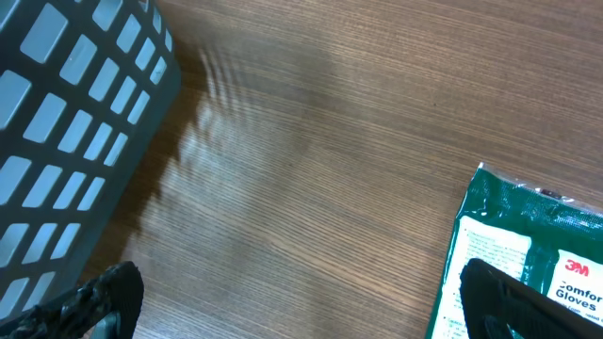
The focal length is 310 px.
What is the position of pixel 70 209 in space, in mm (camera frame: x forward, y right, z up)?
(206, -158, -27)

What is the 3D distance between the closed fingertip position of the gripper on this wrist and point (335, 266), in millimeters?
162

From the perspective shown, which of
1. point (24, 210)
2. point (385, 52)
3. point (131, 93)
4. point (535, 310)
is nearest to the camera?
point (535, 310)

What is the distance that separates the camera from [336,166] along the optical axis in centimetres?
26.9

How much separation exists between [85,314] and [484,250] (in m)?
0.25

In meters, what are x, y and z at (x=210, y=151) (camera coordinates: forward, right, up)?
(0.280, -0.084, 0.018)

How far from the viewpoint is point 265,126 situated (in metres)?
0.28

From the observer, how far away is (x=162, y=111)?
28.1 cm

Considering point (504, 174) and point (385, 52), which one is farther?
point (385, 52)

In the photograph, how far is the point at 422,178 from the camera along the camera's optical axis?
261 mm

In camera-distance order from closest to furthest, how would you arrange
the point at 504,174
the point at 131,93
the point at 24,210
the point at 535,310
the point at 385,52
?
the point at 535,310, the point at 24,210, the point at 131,93, the point at 504,174, the point at 385,52

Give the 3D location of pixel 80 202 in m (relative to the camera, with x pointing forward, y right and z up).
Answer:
(0.214, -0.157, -0.023)

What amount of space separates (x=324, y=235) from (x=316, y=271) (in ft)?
0.10

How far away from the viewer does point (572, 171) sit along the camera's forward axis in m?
0.26

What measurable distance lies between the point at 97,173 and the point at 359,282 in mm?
214

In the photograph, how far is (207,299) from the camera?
25.0 cm

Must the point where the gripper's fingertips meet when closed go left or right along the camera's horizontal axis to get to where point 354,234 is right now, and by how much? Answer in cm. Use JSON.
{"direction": "right", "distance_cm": 4.4}

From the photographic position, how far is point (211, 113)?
0.947ft

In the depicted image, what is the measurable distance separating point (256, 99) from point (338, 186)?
4.45 inches

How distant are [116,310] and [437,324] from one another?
0.715 ft

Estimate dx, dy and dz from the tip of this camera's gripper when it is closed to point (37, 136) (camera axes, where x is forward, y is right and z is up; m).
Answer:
(0.066, -0.140, 0.052)

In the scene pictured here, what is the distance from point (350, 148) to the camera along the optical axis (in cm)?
27.2

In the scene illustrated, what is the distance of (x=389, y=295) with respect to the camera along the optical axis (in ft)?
0.79

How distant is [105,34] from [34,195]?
0.10 meters

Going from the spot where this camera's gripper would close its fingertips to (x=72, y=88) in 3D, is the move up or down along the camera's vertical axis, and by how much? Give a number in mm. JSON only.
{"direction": "up", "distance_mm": 80}

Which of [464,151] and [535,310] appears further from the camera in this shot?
[464,151]

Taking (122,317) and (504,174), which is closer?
(122,317)
